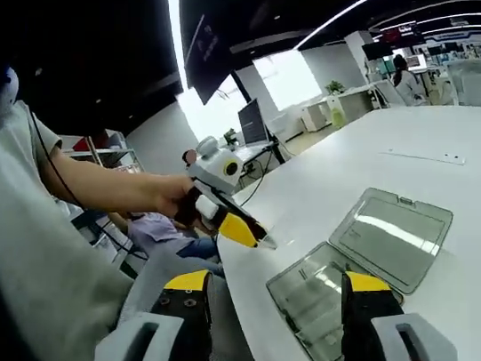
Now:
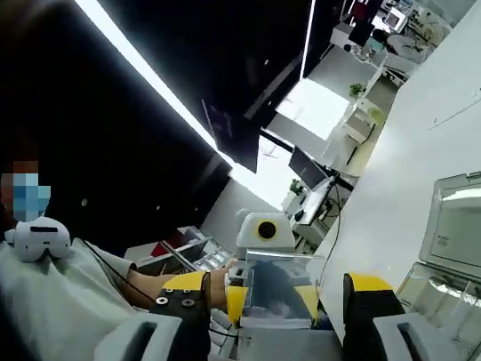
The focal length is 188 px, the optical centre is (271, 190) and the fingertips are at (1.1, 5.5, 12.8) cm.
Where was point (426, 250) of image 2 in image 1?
[337, 236]
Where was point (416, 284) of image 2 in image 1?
[319, 261]
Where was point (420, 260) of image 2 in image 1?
[330, 242]
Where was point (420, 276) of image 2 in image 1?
[325, 254]
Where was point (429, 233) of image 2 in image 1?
[345, 224]
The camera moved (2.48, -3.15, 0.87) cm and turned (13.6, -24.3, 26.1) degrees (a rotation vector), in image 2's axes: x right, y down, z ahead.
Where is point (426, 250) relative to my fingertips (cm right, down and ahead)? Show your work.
In image 1: (337, 236)
Lens distortion: too large to triangulate
Depth by eye ≈ 18.5 cm
Right of the camera ≈ 21.7 cm
Down from the camera ≈ 8.4 cm
From the fingertips = (right, down, depth) - fingertips = (21.7, 8.4, 18.5) - (1.1, 5.5, 12.8) = (20.6, 2.9, 5.7) cm
Between the fingers? no
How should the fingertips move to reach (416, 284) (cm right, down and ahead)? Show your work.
In image 1: (319, 261)
Lens distortion: too large to triangulate
Depth by eye ≈ 18.3 cm
Right of the camera ≈ 21.0 cm
Down from the camera ≈ 13.7 cm
From the fingertips = (right, down, depth) - fingertips = (21.0, 13.7, 18.3) - (1.1, 5.5, 12.8) = (19.9, 8.2, 5.5) cm
Between the fingers? no
